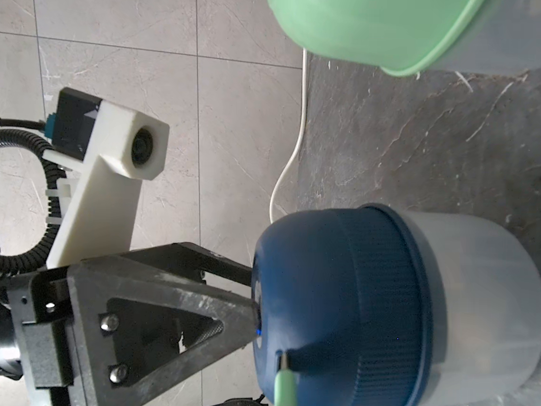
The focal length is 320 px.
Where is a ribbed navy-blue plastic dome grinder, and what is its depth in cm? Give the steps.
Location: (341, 294)
Opposite edges: (260, 316), (432, 312)
Span in the image = sqrt((432 - 260)**2 + (316 - 312)**2) = 172 px
True span ~ 6.1 cm
Depth = focal length * true span / span in the image = 320 * 6.1 / 172 = 11.3 cm
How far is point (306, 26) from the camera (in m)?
0.101
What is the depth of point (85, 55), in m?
0.535
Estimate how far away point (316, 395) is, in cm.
11.1
